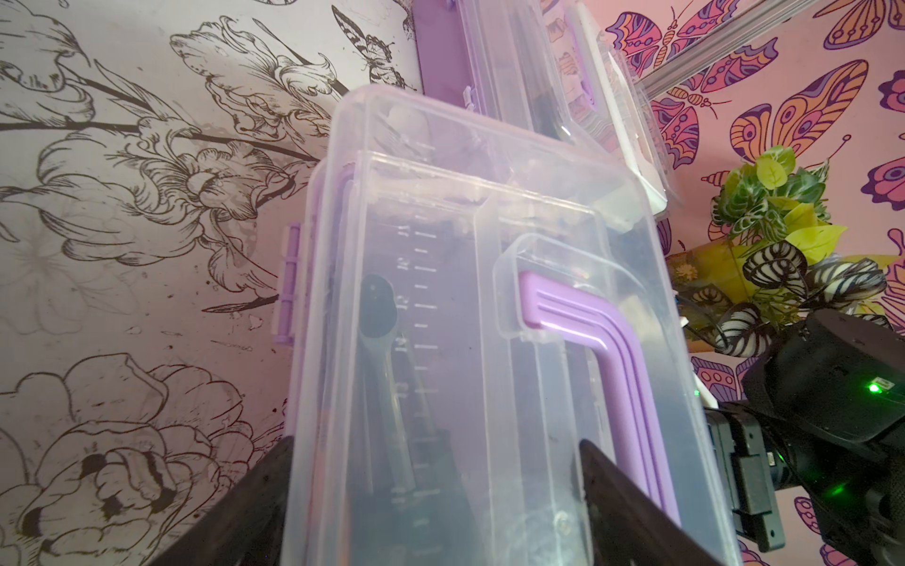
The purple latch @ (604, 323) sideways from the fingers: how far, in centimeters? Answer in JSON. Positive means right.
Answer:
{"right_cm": 6.6}
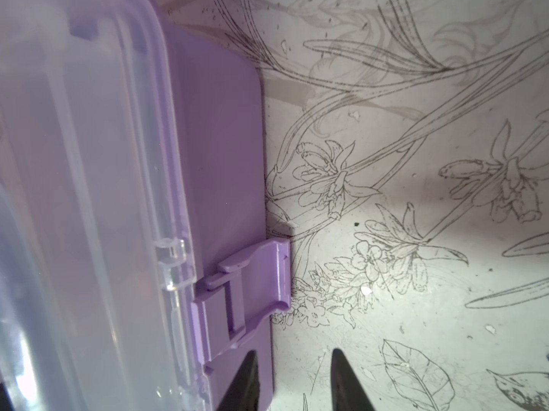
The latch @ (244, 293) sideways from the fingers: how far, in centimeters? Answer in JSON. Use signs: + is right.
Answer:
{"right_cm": -2.7}
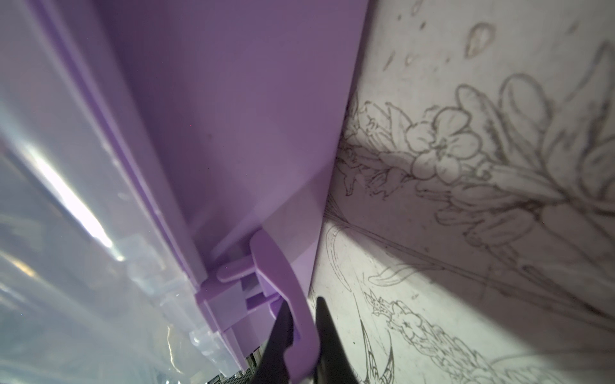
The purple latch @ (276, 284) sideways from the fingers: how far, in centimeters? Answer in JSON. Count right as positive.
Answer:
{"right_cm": -1.1}
